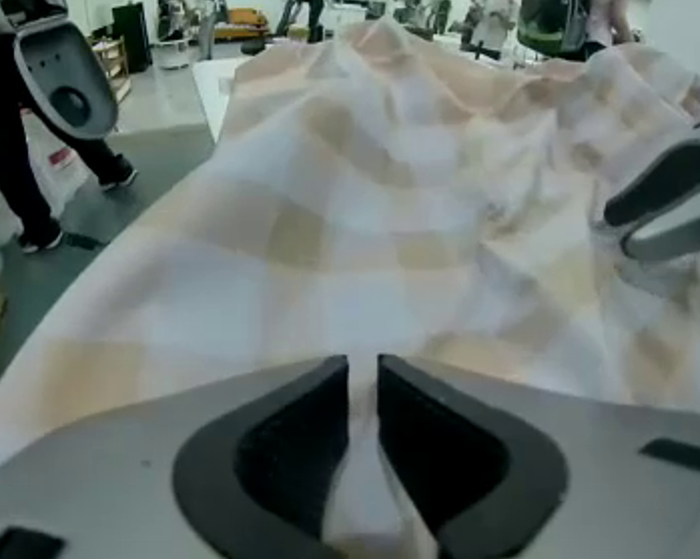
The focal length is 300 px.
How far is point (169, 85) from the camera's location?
298.3 cm

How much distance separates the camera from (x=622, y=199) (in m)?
0.168

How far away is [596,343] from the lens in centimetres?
14.9

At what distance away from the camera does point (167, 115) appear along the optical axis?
2405mm

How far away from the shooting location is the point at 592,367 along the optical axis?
0.143 metres

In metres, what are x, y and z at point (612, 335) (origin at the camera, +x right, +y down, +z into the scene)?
(0.159, 0.043, 0.153)

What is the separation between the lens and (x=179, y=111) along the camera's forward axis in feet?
8.083

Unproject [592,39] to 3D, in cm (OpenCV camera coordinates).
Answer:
(106.2, -97.9, 80.5)

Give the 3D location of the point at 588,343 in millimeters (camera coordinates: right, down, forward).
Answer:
(136, 43, 150)

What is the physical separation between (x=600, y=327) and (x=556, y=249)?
0.209 ft

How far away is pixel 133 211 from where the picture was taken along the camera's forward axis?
1257 millimetres

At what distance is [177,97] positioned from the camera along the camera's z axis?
2731 mm

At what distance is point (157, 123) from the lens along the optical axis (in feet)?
7.467
